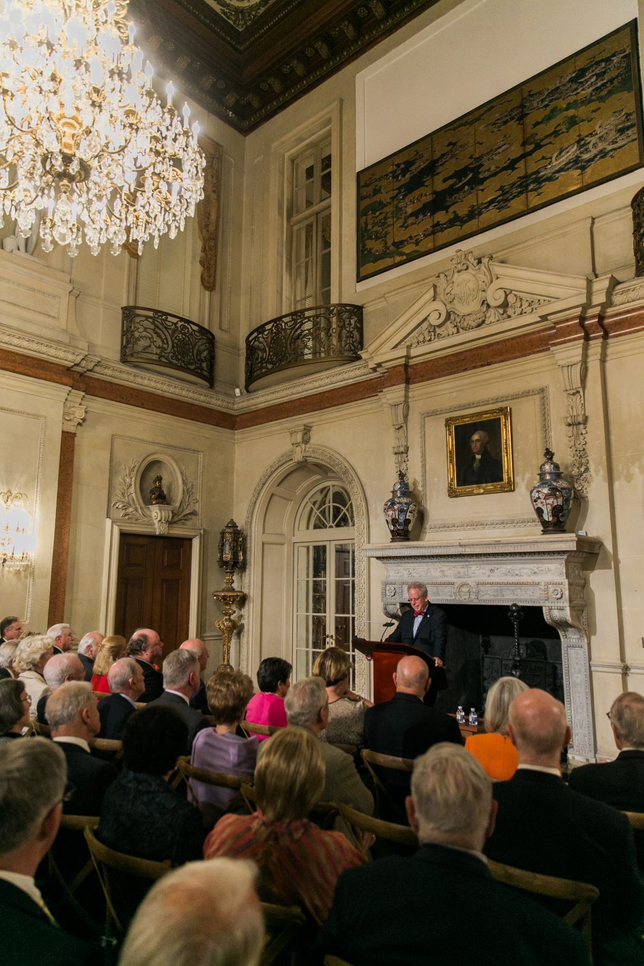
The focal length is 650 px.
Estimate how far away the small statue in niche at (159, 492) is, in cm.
835.9
